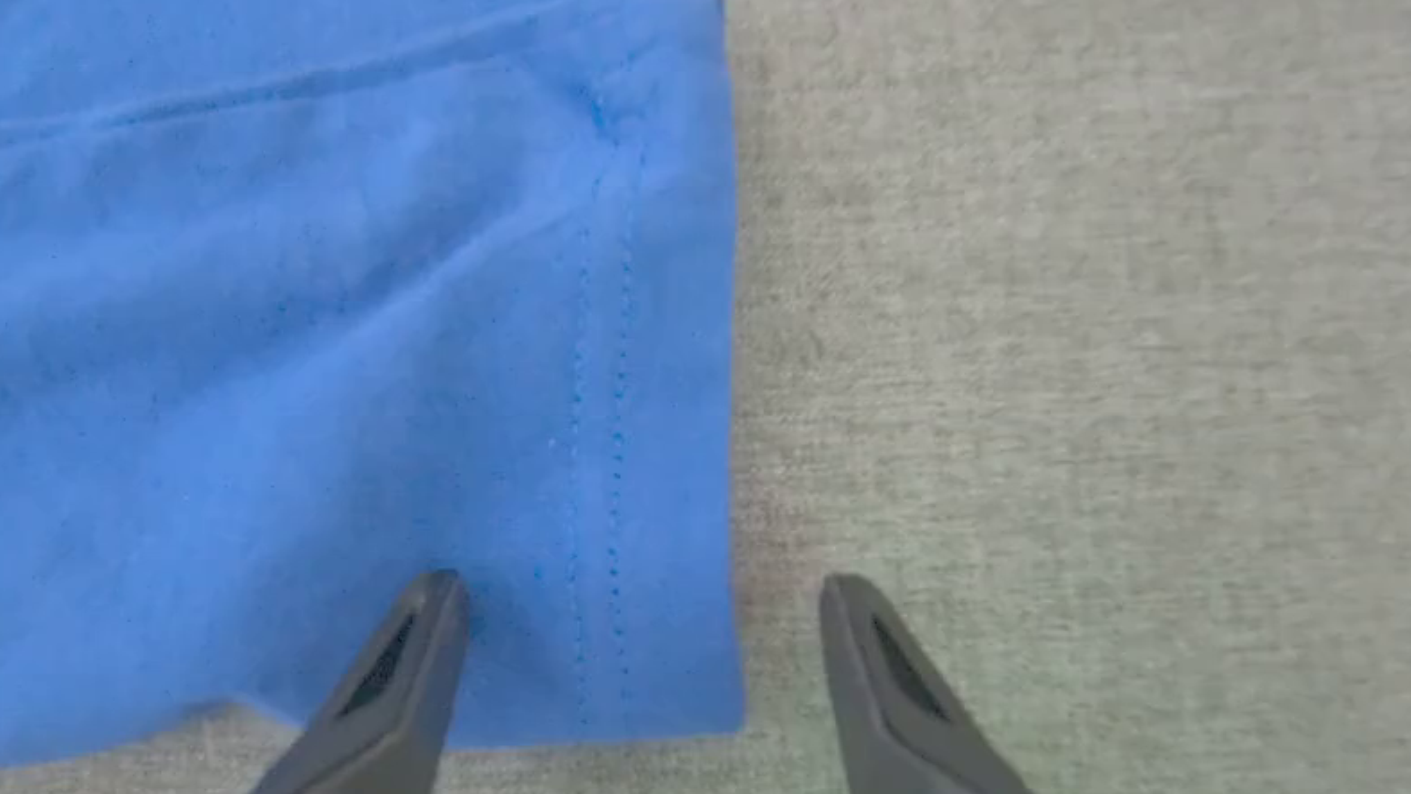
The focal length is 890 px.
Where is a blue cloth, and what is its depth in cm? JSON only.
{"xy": [15, 409], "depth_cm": 11.1}
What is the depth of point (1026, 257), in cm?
11.5
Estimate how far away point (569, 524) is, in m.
0.104
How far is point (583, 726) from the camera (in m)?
0.106
